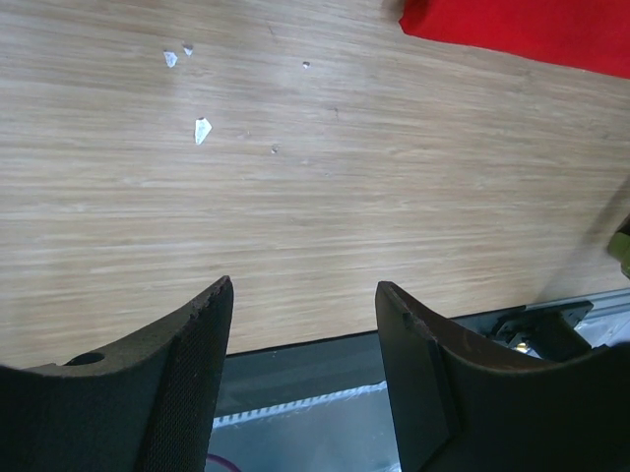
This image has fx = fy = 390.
Q: Work out which of the surface at column 112, row 363 and the surface at column 219, row 237 is closer to the camera.
A: the surface at column 112, row 363
Q: Which is farther out, the surface at column 113, row 163 or the surface at column 405, row 153?
A: the surface at column 405, row 153
Q: The surface at column 188, row 262 vs the surface at column 568, row 287, which is nearer the lens?
A: the surface at column 188, row 262
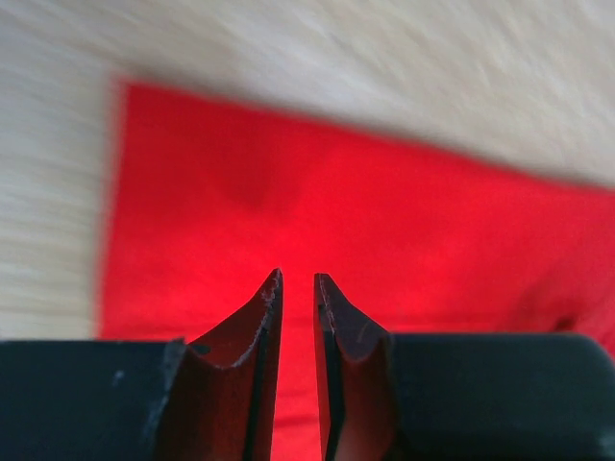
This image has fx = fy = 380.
Q: Work out which of the surface at column 187, row 56 and the surface at column 494, row 233 is closer to the camera.
A: the surface at column 187, row 56
Q: Which is farther out, the surface at column 282, row 15 or the surface at column 58, row 266?
A: the surface at column 58, row 266
